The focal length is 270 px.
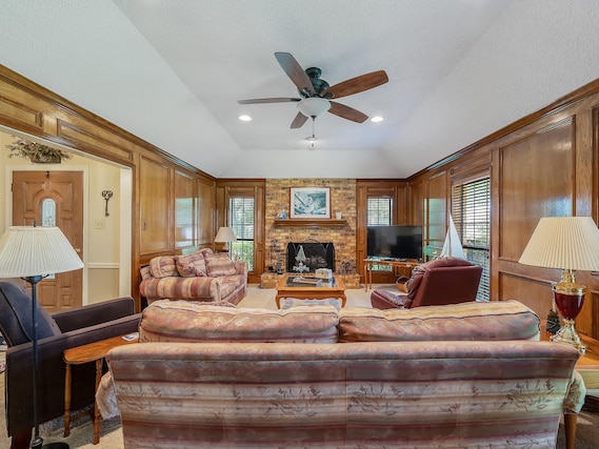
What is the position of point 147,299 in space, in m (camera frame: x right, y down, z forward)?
(-1.92, 0.95, 3.54)

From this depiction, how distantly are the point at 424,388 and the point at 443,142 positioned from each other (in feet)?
12.9

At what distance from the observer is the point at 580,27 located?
1.70 meters

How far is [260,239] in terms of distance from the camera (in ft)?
21.2

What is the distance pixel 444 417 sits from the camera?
1.05 m

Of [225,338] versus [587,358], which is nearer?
[225,338]

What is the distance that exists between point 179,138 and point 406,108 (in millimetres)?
3297

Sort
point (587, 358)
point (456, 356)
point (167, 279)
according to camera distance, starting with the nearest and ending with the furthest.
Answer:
point (456, 356) → point (587, 358) → point (167, 279)

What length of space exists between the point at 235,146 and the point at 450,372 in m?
5.21

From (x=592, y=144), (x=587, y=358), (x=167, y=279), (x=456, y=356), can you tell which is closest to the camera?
(x=456, y=356)

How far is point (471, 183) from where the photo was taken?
3.87 metres

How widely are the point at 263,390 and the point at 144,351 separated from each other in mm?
486

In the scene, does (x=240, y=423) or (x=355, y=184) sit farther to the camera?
(x=355, y=184)

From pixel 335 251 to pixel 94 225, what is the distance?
4.43 meters

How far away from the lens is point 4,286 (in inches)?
65.4

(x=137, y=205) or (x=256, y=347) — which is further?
(x=137, y=205)

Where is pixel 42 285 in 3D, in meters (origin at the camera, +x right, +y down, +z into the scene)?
(-3.51, 0.84, 3.88)

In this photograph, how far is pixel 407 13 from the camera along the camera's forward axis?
1.92 meters

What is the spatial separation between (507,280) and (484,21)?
8.71ft

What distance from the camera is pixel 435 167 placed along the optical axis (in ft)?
15.9

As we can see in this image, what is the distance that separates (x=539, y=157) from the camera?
2.56 metres

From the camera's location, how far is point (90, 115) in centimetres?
279

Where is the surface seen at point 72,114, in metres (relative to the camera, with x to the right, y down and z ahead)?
(-2.11, -1.03, 2.62)
